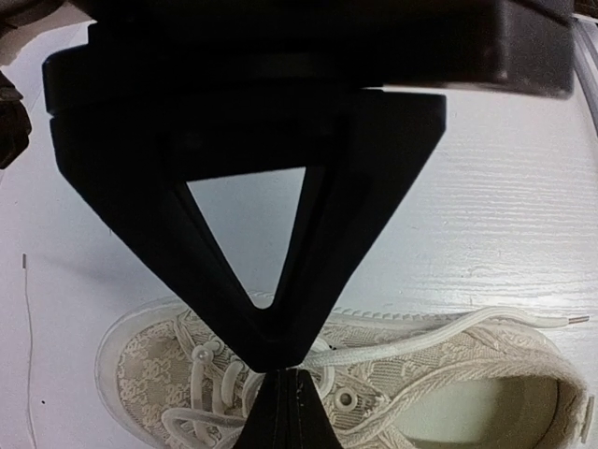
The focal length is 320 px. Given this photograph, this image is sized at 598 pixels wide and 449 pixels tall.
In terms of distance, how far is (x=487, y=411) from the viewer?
99mm

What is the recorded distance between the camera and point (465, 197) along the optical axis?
16.8 centimetres

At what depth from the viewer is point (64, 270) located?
0.24 meters

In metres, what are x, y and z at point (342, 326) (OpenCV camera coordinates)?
(0.020, 0.043, 0.121)

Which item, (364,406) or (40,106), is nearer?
(364,406)

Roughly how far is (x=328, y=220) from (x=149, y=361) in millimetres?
134

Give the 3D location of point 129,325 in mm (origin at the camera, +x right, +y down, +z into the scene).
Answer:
(-86, 57, 147)

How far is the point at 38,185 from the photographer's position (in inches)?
11.85

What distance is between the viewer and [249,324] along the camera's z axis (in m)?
0.07

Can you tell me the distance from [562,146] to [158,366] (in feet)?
0.93

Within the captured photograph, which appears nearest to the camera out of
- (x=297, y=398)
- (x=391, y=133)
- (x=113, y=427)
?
(x=391, y=133)

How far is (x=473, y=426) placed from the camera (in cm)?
9.8

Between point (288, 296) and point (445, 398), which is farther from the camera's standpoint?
point (445, 398)

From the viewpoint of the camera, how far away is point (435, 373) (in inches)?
3.47

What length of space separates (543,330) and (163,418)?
8.26 inches

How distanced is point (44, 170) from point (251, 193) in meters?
0.29

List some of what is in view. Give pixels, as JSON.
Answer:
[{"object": "lace", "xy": [449, 330]}]

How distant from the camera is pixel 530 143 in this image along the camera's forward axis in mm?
165
